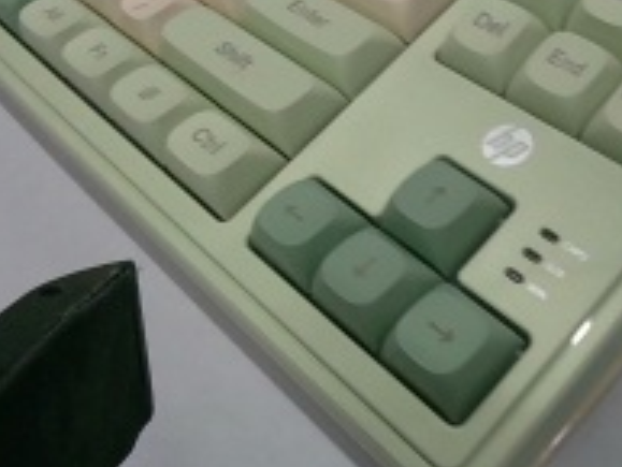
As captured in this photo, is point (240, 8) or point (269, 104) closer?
point (269, 104)

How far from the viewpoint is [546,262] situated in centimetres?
11.9

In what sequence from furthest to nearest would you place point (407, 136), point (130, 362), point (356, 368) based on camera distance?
point (407, 136) > point (356, 368) > point (130, 362)

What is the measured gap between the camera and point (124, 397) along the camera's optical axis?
89 mm

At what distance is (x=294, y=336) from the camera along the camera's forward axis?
0.130m

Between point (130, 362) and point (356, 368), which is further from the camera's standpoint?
point (356, 368)

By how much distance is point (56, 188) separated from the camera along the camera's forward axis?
0.198 metres

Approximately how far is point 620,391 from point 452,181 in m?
0.052

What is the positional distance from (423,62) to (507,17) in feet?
0.066

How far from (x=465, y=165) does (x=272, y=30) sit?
0.195 ft

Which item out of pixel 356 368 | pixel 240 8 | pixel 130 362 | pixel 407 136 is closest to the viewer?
pixel 130 362

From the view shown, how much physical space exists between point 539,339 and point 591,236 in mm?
21

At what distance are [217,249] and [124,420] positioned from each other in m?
0.058

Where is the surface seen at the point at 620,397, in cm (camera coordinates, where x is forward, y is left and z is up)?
(12.6, -5.9, -3.1)

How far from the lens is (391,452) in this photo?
11.4cm

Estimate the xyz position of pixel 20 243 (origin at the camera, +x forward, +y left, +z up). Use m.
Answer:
(0.192, 0.073, -0.002)

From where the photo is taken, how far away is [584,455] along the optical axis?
0.123m

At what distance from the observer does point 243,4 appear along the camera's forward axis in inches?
6.85

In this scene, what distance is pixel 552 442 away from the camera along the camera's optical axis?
0.122 m

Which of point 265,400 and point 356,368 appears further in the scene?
point 265,400

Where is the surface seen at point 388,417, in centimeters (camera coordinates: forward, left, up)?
(11.5, -1.3, -3.0)

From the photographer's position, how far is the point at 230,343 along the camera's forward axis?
15.7 centimetres

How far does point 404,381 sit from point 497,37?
7.2 centimetres
